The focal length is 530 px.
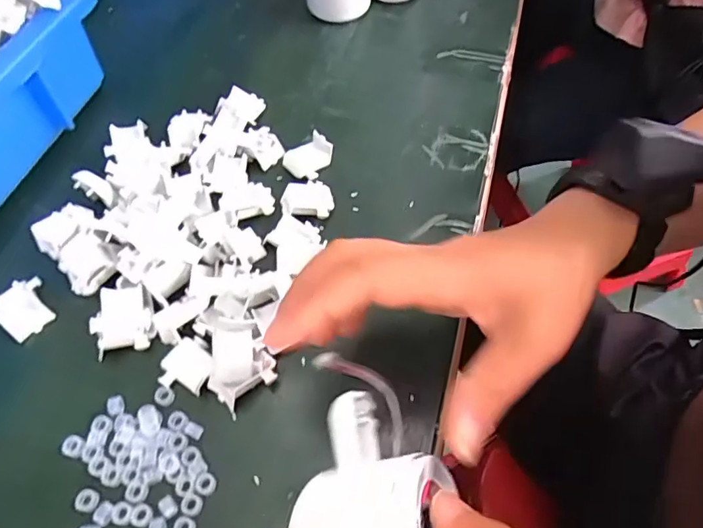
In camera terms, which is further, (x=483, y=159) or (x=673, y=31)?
(x=673, y=31)

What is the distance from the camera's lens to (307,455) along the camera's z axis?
0.926ft

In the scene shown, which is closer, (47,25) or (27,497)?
(27,497)

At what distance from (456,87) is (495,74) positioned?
39 millimetres

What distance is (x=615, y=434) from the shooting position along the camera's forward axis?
390 mm

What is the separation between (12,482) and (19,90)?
0.225 metres

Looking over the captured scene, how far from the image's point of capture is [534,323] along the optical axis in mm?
221

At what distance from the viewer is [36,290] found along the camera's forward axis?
33.7 centimetres

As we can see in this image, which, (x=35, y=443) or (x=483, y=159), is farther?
(x=483, y=159)

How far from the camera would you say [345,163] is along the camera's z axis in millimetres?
375

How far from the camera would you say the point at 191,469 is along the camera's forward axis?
0.280 metres

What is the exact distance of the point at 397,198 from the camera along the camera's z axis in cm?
36.1

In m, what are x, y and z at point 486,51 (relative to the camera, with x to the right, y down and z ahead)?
(0.119, -0.186, 0.439)

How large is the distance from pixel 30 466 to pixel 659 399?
1.339ft

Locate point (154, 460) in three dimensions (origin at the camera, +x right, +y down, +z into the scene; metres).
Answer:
(-0.097, 0.097, 0.283)

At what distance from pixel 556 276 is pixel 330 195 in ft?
0.576

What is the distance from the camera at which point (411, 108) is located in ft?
1.324

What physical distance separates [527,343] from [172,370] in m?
0.192

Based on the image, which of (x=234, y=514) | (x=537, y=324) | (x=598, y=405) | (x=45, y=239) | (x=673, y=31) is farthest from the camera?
(x=673, y=31)

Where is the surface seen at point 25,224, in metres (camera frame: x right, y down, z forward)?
(-0.212, -0.028, 0.368)

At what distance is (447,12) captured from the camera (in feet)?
1.561

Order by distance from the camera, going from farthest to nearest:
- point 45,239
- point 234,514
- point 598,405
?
point 598,405
point 45,239
point 234,514

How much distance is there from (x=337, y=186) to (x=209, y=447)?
179 mm
